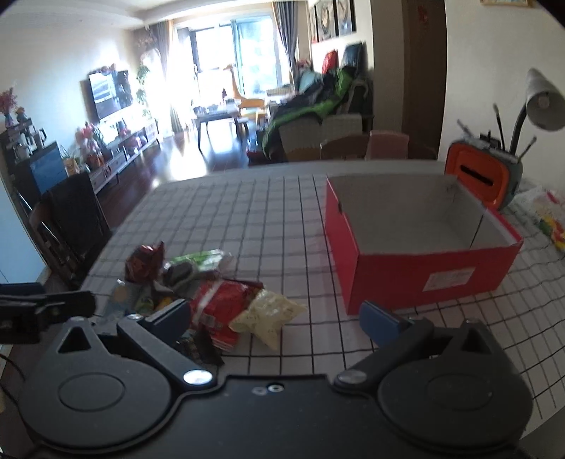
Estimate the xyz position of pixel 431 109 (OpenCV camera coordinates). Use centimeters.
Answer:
(147.0, -127.0, 198.2)

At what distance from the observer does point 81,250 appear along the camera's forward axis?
38.27 inches

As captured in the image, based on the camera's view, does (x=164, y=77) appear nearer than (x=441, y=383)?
No

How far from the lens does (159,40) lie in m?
3.23

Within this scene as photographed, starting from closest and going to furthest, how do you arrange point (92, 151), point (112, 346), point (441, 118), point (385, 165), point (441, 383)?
point (441, 383) < point (112, 346) < point (385, 165) < point (441, 118) < point (92, 151)

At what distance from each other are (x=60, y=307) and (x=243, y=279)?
30.1 cm

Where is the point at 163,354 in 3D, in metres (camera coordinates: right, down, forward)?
(-0.032, 0.031, 0.063)

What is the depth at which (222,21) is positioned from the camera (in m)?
3.39

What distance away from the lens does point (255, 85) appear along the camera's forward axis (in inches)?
162.12

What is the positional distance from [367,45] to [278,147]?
1.25m

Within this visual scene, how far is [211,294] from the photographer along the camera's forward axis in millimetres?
352

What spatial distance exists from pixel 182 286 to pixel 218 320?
10.4 cm

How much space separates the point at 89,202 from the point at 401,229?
1.27 meters

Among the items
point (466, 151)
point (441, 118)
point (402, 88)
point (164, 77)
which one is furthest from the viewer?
point (164, 77)

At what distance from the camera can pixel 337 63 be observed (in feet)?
8.35

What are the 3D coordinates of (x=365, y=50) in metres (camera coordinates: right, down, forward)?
(0.756, -1.665, 1.753)

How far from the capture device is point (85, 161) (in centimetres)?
236.9

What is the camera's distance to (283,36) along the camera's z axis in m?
3.49

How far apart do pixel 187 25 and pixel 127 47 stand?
1.18 metres

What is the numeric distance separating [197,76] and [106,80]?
1718 millimetres

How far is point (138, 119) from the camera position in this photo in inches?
137.93

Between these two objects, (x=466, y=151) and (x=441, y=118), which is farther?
(x=441, y=118)

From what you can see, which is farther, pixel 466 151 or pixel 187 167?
pixel 187 167
